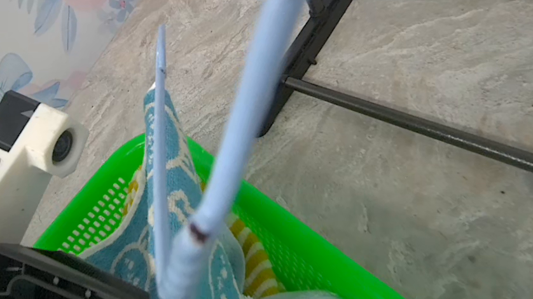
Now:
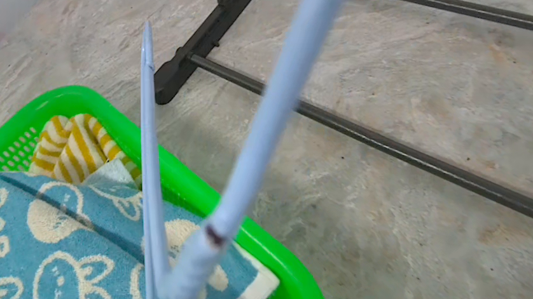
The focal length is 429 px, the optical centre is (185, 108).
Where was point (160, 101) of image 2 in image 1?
[257, 134]
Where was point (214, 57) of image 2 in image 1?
[311, 77]
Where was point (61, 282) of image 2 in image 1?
out of view
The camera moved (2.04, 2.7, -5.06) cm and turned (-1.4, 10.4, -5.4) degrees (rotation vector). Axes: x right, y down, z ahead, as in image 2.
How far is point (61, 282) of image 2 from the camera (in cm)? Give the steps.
Same point in image 1: out of view, so can't triangulate
Estimated depth ~ 28.4 cm
